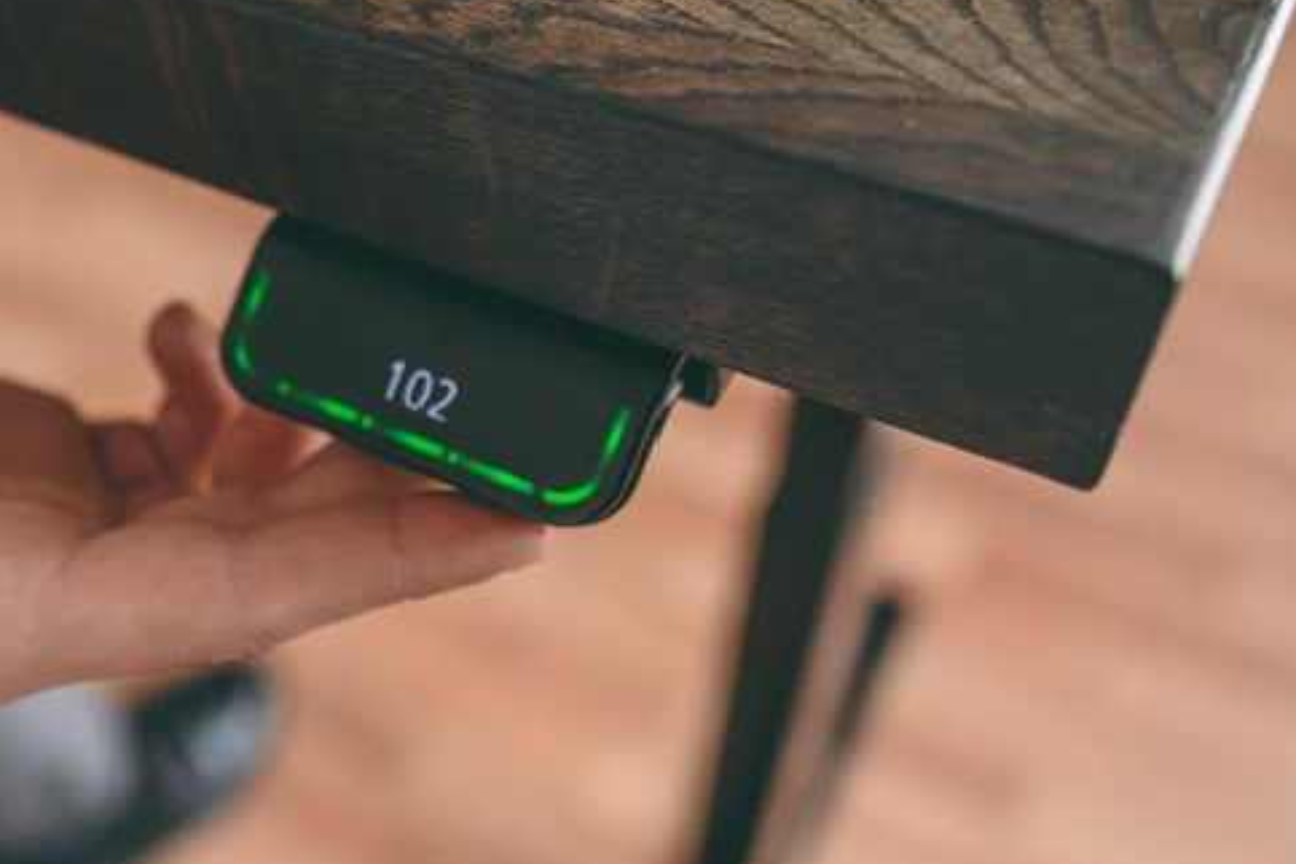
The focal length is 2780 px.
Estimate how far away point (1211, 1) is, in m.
0.453
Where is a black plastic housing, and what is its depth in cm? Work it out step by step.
Position in the image: (446, 374)
Edges: (237, 299), (650, 449)
Apparent size = √((650 − 237)² + (449 − 299)²) = 439 px
Actual size ≈ 8.0 cm
Distance = focal length × actual size ÷ apparent size = 2780 × 8.0 ÷ 439 = 50.7 cm
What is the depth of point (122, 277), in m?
1.300
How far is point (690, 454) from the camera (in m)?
1.189
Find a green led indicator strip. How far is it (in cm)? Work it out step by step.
Position in the image: (414, 436)
Edges: (234, 350), (594, 492)
Apparent size = √((594 − 234)² + (492 − 350)²) = 387 px
Actual size ≈ 7.2 cm
Distance = focal length × actual size ÷ apparent size = 2780 × 7.2 ÷ 387 = 51.7 cm
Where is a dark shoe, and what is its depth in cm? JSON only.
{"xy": [162, 806], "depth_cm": 102.7}
